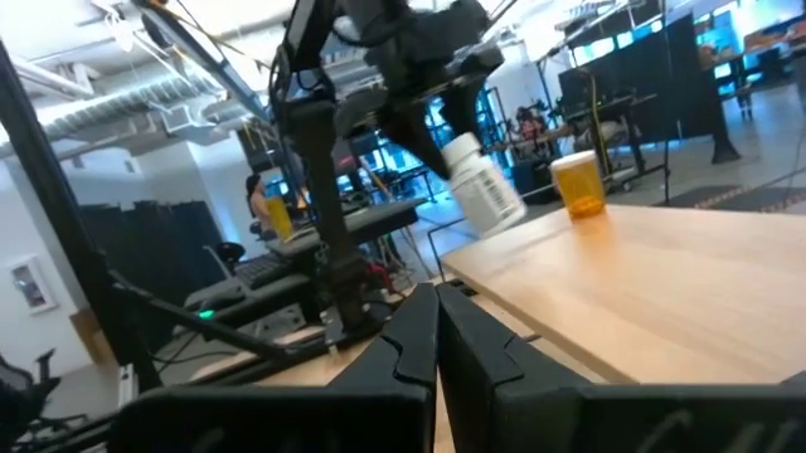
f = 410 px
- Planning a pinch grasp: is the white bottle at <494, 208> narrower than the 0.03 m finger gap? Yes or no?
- no
